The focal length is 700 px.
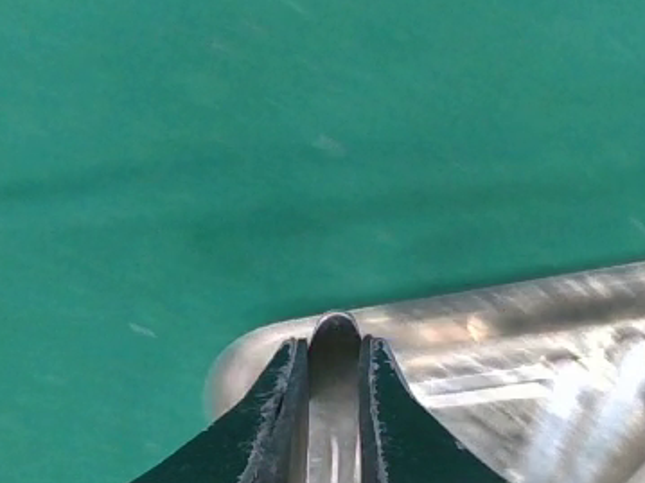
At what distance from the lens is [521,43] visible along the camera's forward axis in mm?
176

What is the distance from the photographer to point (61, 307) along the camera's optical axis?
0.238m

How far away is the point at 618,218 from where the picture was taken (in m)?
0.187

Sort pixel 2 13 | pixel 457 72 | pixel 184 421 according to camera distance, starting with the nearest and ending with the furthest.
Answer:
pixel 457 72 < pixel 2 13 < pixel 184 421

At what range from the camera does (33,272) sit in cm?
23.5

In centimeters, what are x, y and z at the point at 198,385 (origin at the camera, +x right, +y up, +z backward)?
(-4.1, -4.8, -23.8)

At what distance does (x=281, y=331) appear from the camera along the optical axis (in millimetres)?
223

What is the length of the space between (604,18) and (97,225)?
15.8 centimetres

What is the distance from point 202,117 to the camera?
0.202m

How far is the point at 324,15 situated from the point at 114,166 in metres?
0.078

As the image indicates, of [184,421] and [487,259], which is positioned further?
[184,421]

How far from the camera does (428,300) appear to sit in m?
0.208

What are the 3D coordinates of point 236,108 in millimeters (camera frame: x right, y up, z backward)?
(-24, 37, -199)

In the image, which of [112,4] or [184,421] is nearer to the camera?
[112,4]

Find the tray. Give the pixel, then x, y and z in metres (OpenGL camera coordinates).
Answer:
[511, 334], at (0.057, -0.028, -0.207)

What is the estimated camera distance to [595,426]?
0.699 ft

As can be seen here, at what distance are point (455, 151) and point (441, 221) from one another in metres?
0.021
